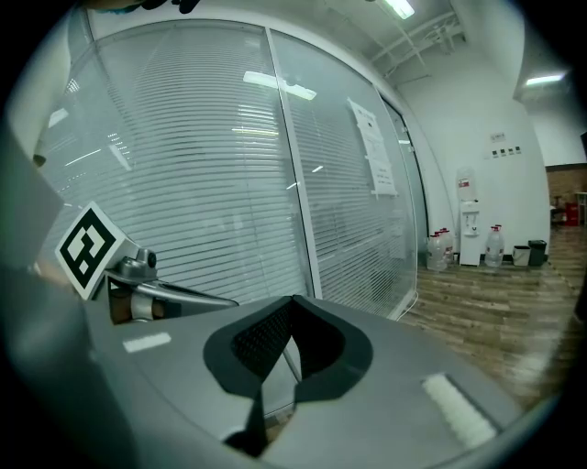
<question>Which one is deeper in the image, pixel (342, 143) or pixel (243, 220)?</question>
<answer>Pixel (342, 143) is more distant.</answer>
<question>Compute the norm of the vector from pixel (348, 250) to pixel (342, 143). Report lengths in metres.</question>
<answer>My estimate is 0.549 metres.</answer>
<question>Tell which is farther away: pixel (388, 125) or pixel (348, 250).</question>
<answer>Pixel (388, 125), by depth.</answer>
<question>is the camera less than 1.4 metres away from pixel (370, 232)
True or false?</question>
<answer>true</answer>
